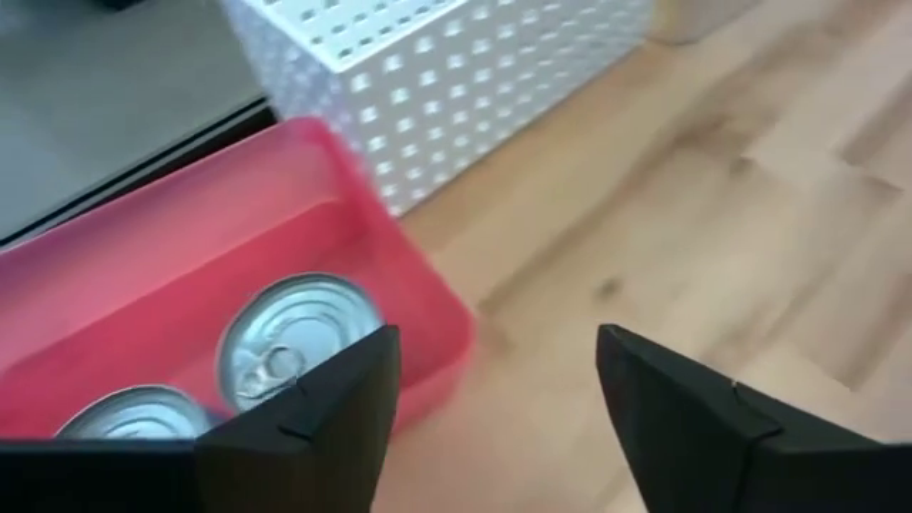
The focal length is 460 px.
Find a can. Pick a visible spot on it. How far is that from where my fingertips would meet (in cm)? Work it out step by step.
Where the fingertips would meet: pixel (502, 341), depth ≈ 11.0 cm
Can: pixel (311, 314), depth ≈ 24.7 cm
Forward = object depth − fingertip depth = 24.7 − 11.0 = 13.7 cm
Right of the fingertips ≈ -9.0 cm
Down from the fingertips ≈ 1.0 cm
Total distance = √(forward² + right² + down²) = √(13.7² + (-9.0)² + 1.0²) = 16.4 cm
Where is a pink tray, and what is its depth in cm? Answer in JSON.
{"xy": [128, 287], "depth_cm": 29.1}
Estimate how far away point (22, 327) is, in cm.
27.1
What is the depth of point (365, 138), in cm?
24.5
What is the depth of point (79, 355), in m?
0.276
